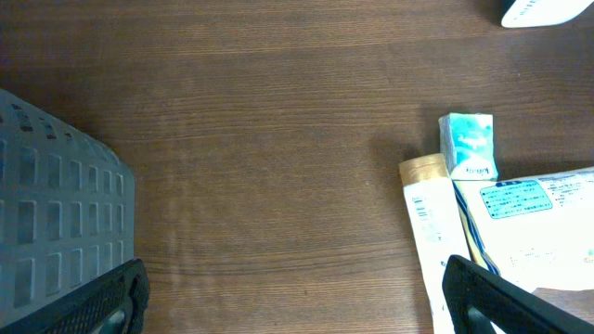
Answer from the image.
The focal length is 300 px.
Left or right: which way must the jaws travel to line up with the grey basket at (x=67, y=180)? The grey basket at (x=67, y=180)? left.
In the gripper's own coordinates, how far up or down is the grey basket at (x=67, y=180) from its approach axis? It's 3.7 cm down.
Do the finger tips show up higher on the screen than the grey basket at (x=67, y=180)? No.
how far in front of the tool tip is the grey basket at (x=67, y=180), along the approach About 13.0 cm, forward only.
